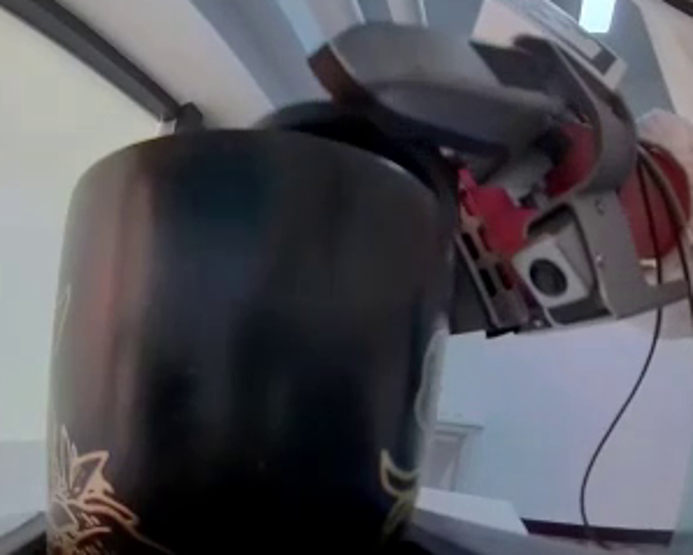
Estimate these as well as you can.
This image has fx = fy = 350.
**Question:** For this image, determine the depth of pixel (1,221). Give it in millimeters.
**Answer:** around 541 millimeters

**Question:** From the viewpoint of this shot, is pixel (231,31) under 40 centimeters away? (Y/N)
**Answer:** N

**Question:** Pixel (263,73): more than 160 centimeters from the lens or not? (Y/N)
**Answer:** N

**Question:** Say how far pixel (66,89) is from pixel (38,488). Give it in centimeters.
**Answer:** around 102.9 centimeters

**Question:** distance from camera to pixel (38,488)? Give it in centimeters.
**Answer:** around 22.2 centimeters

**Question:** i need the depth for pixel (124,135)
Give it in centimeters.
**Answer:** around 94.2 centimeters

